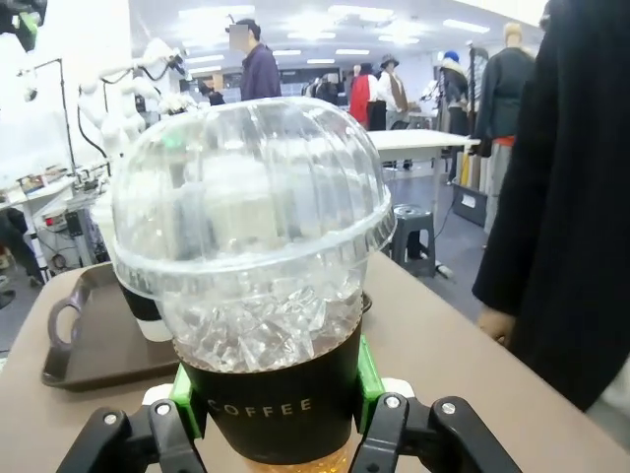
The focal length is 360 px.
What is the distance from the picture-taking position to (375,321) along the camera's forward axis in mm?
409

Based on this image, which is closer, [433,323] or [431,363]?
[431,363]

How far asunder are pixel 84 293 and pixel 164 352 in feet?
0.719

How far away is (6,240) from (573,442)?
321.3cm

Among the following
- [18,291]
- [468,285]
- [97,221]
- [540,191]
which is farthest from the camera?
[18,291]

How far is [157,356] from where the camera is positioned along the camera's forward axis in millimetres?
364

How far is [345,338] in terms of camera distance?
0.323ft

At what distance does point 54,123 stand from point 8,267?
2009 mm

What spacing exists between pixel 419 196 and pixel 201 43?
3760 millimetres

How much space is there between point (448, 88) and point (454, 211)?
1643 mm

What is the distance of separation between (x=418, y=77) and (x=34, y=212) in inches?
240.52

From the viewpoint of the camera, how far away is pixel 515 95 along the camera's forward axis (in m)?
2.026

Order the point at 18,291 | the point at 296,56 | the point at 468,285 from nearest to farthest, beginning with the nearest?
the point at 468,285
the point at 18,291
the point at 296,56

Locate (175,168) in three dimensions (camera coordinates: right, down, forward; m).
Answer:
(-0.033, -0.018, 0.078)

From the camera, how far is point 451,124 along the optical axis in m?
3.915

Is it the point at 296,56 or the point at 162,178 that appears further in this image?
the point at 296,56

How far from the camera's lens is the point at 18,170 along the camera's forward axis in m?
1.522

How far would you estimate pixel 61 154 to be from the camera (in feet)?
6.054

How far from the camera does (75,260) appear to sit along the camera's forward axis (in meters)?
2.387

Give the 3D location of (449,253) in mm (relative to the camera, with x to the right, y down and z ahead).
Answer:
(970, 56, 2466)

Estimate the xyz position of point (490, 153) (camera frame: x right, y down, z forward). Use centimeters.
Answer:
(135.2, -71.5, 246.6)

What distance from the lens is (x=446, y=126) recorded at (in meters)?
4.204
